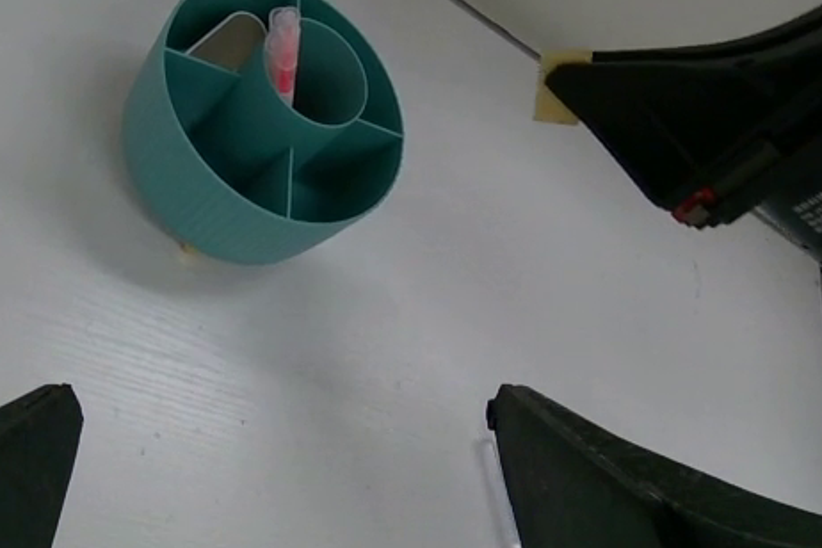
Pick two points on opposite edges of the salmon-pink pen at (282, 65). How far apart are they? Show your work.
Real size ≈ 4.2 cm
Opposite edges: (282, 8), (282, 100)
Size in pixels = 100 - 8 = 92 px
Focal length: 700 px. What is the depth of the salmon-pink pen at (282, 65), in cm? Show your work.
Depth = focal length * real size / size in pixels = 700 * 4.2 / 92 = 32.0 cm
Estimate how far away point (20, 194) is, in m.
0.380
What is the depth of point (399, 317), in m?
0.496
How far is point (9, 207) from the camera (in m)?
0.375
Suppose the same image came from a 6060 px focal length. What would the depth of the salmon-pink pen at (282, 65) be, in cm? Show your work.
Depth = focal length * real size / size in pixels = 6060 * 4.2 / 92 = 276.7 cm
